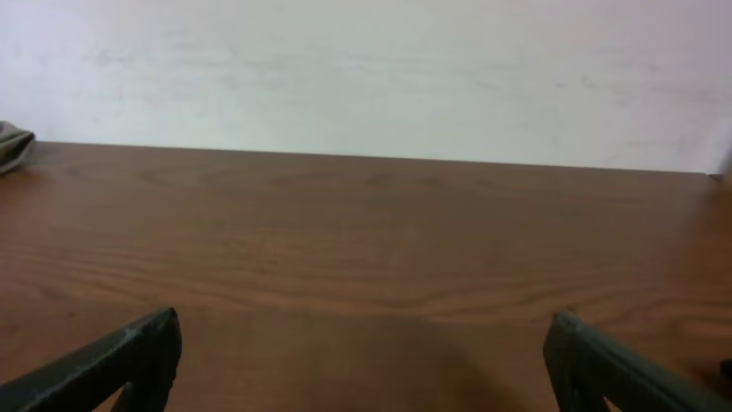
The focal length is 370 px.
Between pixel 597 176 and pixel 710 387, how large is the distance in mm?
375

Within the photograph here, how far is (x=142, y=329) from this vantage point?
0.08m

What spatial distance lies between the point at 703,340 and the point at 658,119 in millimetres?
398

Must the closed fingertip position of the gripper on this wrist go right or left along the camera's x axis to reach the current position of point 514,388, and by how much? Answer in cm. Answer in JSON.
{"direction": "right", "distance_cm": 11.0}

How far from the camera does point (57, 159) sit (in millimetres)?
579

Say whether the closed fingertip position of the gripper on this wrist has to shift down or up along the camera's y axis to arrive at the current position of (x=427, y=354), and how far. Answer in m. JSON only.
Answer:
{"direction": "down", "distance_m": 0.082}

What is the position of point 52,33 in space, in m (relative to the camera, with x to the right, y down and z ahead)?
(-0.466, -0.256, 0.551)

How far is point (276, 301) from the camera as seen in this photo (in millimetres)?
334

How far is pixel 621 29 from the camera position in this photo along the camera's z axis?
51.1 cm

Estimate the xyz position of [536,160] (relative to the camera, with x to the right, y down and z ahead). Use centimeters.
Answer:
(28.9, -7.2, 61.3)

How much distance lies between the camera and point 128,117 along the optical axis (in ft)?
2.00

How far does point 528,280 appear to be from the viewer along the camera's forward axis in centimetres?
36.9

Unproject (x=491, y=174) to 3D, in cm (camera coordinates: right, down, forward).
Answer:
(20.0, -4.7, 57.8)

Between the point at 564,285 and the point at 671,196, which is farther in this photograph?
the point at 671,196

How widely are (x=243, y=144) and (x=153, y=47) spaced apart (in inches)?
7.48

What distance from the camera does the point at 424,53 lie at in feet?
1.77

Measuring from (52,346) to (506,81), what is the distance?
605 millimetres

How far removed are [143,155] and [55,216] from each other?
0.19 m

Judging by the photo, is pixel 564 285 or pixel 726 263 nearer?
pixel 564 285

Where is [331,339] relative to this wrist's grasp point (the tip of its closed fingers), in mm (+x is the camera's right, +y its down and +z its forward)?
(-25, 74, 206)

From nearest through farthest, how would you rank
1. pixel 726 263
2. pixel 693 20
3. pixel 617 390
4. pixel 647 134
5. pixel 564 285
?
pixel 617 390 → pixel 564 285 → pixel 726 263 → pixel 693 20 → pixel 647 134

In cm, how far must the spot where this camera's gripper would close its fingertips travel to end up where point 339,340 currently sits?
21.9

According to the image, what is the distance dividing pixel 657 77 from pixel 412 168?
38.1 centimetres

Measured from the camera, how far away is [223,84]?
0.58 meters

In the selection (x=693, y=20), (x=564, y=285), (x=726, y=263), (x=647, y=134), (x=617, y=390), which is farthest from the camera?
(x=647, y=134)

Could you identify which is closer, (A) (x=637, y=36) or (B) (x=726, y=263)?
(B) (x=726, y=263)

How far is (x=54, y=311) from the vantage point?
31.5 centimetres
